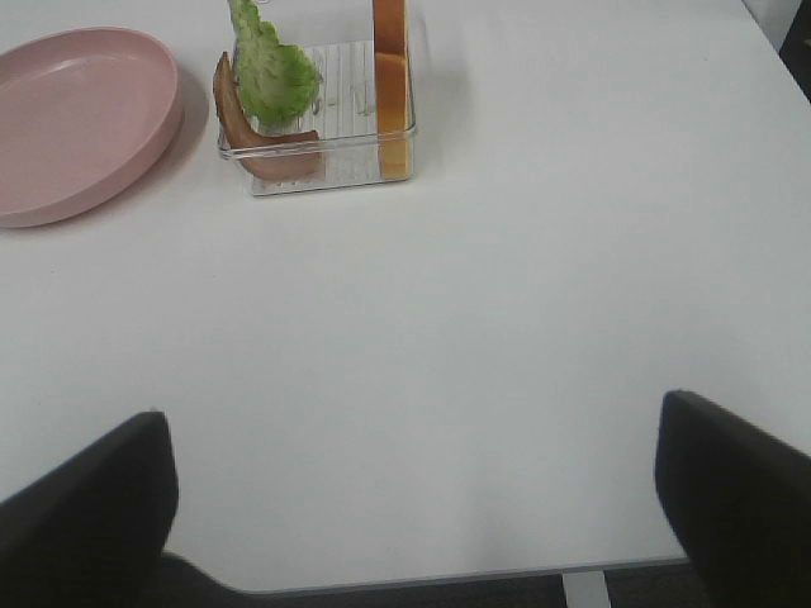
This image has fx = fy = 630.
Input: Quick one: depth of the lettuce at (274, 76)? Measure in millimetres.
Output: 480
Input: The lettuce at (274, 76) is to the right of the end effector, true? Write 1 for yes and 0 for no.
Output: 0
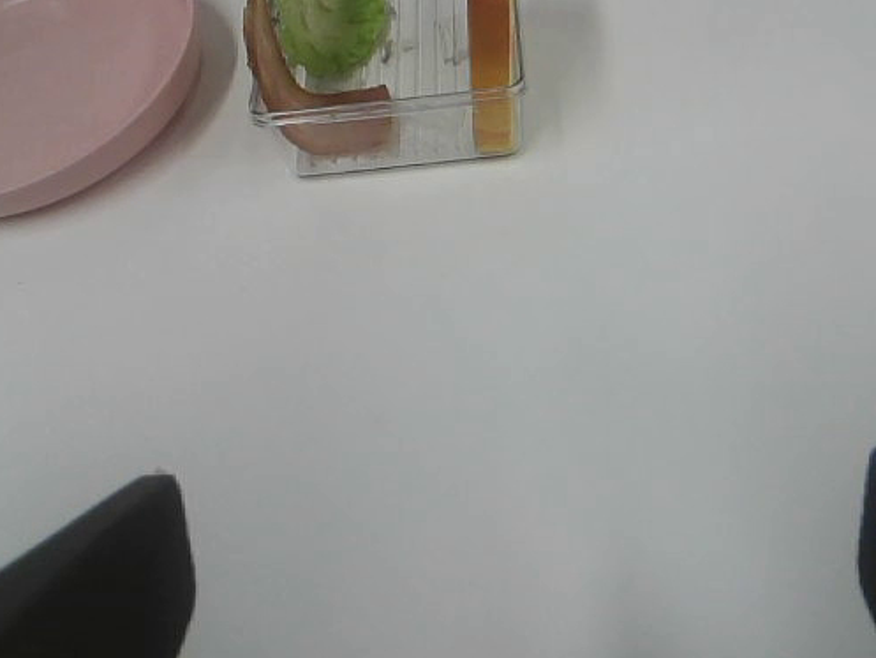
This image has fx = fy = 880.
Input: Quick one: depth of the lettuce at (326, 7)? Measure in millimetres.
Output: 483
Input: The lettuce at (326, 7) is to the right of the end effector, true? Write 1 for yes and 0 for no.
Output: 0
